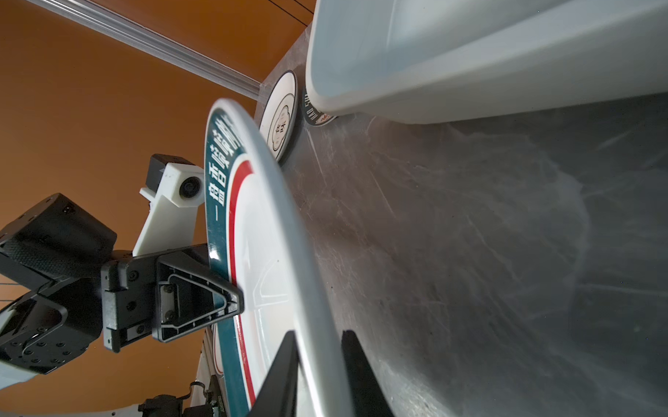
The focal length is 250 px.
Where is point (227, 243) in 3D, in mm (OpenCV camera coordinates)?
(-85, 26, 192)

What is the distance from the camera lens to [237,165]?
0.154 metres

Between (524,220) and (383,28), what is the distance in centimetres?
20.1

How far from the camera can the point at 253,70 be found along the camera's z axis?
28.45 inches

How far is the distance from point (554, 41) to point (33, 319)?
1.233 feet

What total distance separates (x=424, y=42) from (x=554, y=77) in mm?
148

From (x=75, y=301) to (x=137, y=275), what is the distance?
0.097 m

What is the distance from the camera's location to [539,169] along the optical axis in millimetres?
142

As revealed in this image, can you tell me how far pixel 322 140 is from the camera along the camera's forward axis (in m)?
0.352

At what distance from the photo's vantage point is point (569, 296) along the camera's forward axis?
12.5cm

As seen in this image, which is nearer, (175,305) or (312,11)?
(175,305)

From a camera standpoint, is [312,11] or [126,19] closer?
[312,11]

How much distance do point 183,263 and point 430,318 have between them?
7.51 inches

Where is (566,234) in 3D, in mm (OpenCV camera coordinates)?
(114, 12, 129)

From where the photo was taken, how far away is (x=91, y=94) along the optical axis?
58.0 cm

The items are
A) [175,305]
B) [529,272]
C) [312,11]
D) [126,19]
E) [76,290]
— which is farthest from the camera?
[126,19]

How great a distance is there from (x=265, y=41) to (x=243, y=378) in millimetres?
651

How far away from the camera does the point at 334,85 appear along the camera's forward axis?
198 mm

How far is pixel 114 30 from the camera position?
584mm

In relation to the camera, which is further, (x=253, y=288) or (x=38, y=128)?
(x=38, y=128)

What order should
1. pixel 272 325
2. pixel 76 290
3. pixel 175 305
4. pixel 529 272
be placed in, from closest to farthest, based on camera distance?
pixel 529 272 < pixel 272 325 < pixel 175 305 < pixel 76 290

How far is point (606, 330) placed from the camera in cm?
11.4

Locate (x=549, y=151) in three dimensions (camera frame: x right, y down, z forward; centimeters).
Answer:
(11.6, -2.9, 14.0)
